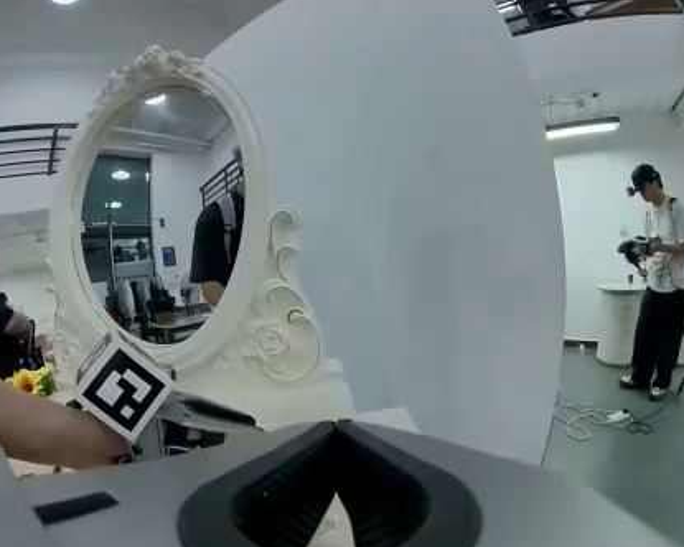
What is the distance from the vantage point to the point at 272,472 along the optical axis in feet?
0.193

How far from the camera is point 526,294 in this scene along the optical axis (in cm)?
43.2

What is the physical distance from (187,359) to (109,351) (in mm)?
293

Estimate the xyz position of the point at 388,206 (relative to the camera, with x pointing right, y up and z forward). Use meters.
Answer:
(0.116, 0.169, 0.621)

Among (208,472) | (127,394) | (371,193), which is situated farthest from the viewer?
(371,193)

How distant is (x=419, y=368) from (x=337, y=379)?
9.62 inches

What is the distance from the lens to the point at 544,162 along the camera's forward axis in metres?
0.399

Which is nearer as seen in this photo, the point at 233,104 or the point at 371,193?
the point at 233,104

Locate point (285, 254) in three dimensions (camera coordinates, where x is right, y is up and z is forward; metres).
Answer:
(-0.097, 0.034, 0.426)

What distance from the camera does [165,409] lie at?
182 mm

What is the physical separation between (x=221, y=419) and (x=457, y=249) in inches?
20.78

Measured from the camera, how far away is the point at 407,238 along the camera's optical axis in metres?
0.591

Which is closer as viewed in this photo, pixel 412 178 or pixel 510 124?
pixel 510 124

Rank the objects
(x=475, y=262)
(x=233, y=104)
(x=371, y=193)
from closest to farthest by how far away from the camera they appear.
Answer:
(x=233, y=104), (x=475, y=262), (x=371, y=193)

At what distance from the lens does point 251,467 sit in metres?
0.059

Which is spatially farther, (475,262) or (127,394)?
(475,262)

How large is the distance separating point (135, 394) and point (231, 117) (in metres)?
0.475

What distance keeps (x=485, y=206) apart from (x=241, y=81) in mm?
561

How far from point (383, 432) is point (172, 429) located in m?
0.206

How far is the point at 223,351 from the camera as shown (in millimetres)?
422

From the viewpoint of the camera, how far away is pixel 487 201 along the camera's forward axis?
47.8 centimetres

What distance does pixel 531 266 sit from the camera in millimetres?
427

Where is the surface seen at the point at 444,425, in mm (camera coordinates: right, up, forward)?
(257, -372, 525)
